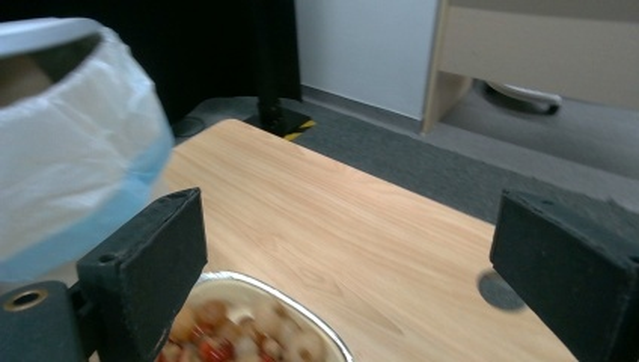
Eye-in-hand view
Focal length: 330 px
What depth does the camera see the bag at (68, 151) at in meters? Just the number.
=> 0.22
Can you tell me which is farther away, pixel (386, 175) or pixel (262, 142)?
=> pixel (386, 175)
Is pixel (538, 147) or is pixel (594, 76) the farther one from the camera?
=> pixel (538, 147)
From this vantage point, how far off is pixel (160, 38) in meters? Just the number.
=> 1.50
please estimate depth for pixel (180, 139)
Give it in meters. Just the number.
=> 1.63
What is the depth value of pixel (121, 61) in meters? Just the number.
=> 0.29
